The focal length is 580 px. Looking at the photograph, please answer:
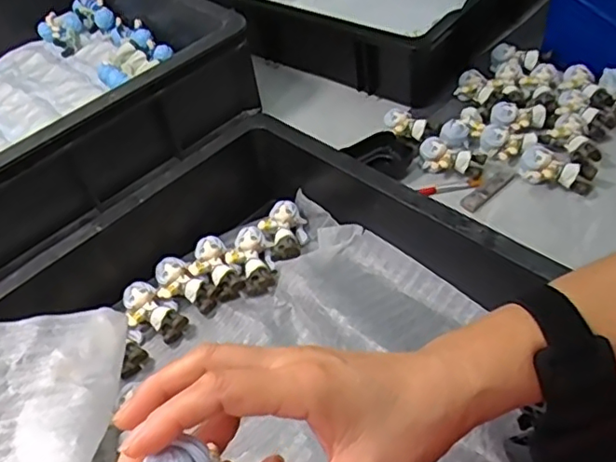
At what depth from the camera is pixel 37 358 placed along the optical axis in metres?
0.36

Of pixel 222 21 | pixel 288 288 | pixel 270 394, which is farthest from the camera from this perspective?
pixel 222 21

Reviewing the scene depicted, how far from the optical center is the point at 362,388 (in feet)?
0.83

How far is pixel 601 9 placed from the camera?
0.58 m

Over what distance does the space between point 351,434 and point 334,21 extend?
0.49 meters

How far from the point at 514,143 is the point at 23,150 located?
45.2 cm

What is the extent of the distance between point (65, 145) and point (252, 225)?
0.601 ft

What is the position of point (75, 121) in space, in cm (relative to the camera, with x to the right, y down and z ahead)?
(-20.9, -9.9, 51.7)

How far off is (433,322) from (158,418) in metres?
0.27

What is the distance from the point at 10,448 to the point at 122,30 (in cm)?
57.5

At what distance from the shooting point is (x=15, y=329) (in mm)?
374

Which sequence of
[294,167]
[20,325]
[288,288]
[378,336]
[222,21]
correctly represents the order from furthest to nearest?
[222,21] → [294,167] → [288,288] → [378,336] → [20,325]

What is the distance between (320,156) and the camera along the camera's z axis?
0.50 meters

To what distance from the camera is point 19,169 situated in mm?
504

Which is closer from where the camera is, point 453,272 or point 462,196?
point 453,272

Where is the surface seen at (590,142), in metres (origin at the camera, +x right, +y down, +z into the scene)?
(0.259, -0.082, 0.544)

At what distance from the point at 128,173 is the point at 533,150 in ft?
1.31

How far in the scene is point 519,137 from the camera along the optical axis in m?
0.57

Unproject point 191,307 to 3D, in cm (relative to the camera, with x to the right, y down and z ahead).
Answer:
(-10.1, 6.7, 50.1)

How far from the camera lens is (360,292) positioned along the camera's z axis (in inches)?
18.55

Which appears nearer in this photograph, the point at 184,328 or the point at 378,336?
the point at 378,336

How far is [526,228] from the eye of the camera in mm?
537

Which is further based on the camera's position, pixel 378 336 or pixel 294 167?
pixel 294 167
